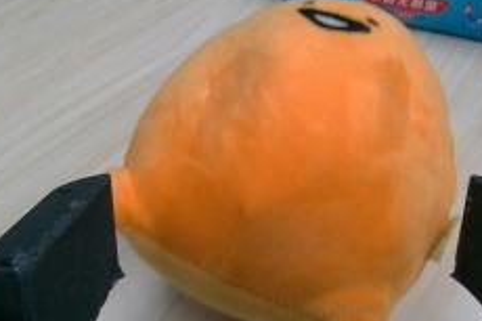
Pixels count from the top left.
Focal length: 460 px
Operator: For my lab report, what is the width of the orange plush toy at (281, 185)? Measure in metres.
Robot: 0.109 m.
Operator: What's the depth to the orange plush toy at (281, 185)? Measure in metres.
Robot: 0.136 m.
